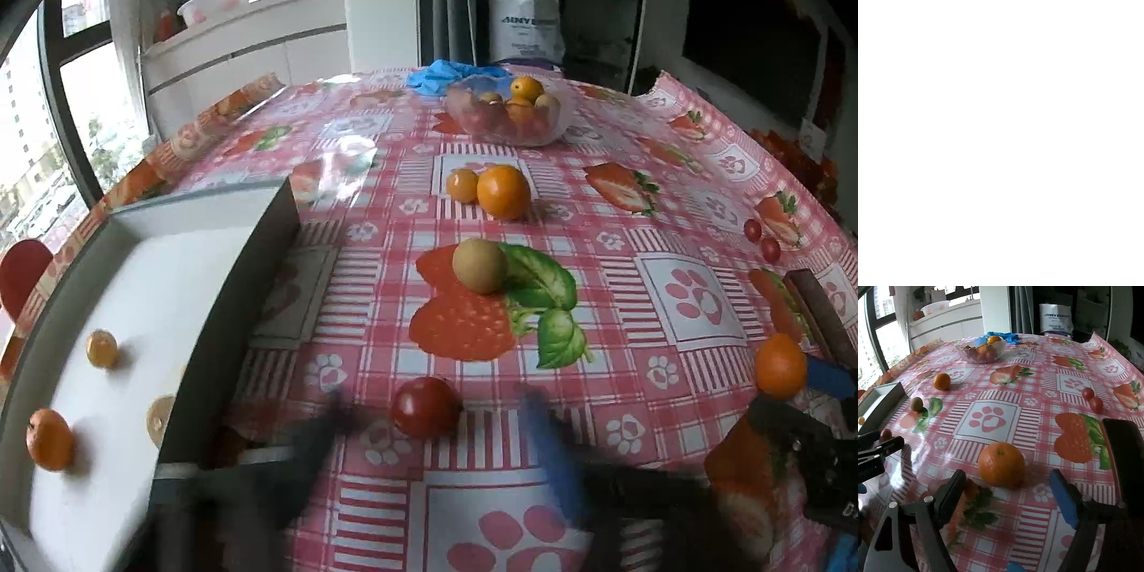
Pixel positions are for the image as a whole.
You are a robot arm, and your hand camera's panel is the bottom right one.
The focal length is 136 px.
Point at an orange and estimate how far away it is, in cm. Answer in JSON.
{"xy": [1001, 467], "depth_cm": 9.9}
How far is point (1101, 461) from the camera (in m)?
0.123
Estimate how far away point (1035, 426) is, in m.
0.157
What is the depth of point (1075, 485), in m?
0.112
